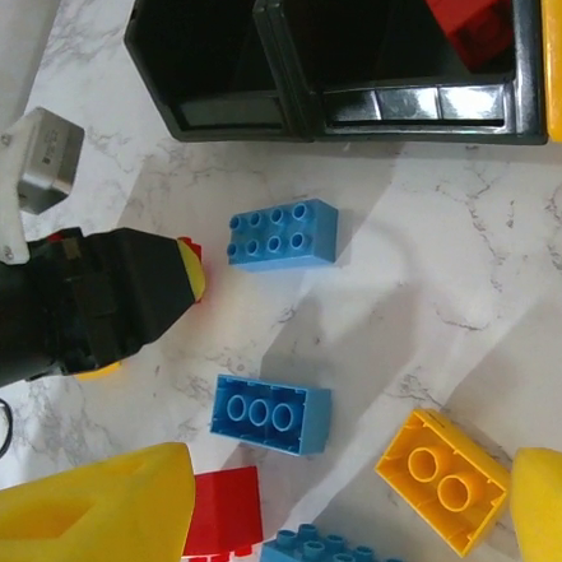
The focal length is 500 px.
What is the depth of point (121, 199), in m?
0.408
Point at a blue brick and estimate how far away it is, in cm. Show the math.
Position in the image: (270, 414)
Opposite edges: (267, 447), (276, 384)
Span in the image = √((276 - 267)² + (447 - 384)²) = 64 px
Actual span ≈ 3.1 cm
Depth = focal length · actual span / span in the image = 500 · 3.1 / 64 = 24.2 cm
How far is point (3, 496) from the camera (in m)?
0.070
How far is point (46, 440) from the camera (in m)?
0.397
